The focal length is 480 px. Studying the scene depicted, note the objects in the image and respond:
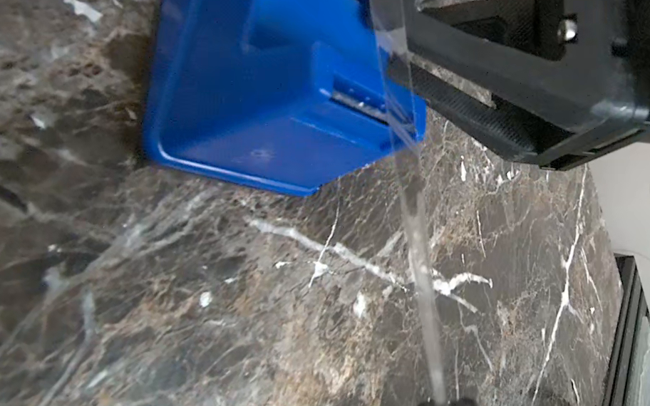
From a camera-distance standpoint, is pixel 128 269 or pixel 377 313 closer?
pixel 128 269

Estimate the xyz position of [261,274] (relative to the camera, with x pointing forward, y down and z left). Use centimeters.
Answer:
(17.7, 2.2, 1.9)

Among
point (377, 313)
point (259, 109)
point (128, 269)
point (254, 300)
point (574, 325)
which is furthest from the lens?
point (574, 325)

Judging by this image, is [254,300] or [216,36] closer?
[216,36]

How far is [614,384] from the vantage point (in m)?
0.426

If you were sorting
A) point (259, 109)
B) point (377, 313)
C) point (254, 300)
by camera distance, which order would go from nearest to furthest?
1. point (259, 109)
2. point (254, 300)
3. point (377, 313)

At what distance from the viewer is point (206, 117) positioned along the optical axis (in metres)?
0.134

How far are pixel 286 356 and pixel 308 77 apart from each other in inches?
4.07

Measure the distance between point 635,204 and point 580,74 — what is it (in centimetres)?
49.6

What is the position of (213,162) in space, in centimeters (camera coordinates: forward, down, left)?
(14.9, -1.2, 3.0)

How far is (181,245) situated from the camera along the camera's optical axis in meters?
0.160

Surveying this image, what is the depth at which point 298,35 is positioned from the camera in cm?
13.3

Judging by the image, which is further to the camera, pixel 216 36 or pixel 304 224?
pixel 304 224

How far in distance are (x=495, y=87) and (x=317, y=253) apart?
9.3cm

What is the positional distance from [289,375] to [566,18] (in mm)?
146

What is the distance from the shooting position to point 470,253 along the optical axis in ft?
0.900

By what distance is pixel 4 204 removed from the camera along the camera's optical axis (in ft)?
0.436

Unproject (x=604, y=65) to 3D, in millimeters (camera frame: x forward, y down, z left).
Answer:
(123, -37, -81)

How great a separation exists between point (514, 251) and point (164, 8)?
25.2 centimetres

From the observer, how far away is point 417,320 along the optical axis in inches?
9.09

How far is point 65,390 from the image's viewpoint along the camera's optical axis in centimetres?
13.7

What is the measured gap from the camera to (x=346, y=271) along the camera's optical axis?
0.671 ft

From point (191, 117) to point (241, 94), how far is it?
1.9 centimetres
